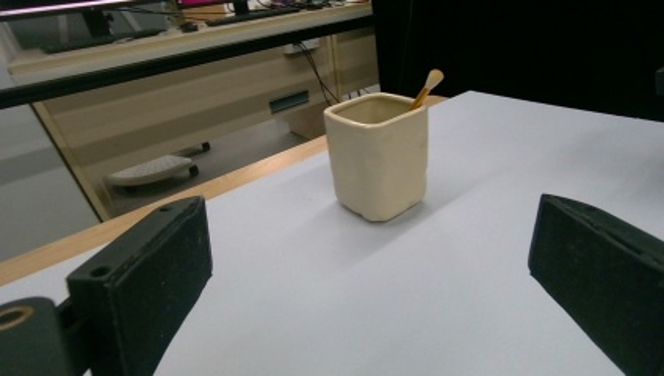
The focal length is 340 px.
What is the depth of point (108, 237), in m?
0.42
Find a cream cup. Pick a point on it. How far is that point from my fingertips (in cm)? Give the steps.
Where the fingertips would meet: at (361, 210), depth ≈ 11.4 cm
Cream cup: at (378, 155), depth ≈ 29.8 cm
Forward = object depth − fingertip depth = 29.8 − 11.4 = 18.4 cm
Right of the fingertips ≈ 3.0 cm
Down from the fingertips ≈ -3.6 cm
Total distance = √(forward² + right² + down²) = √(18.4² + 3.0² + (-3.6)²) = 19.0 cm
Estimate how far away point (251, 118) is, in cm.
155.2
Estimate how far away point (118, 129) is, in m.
1.26
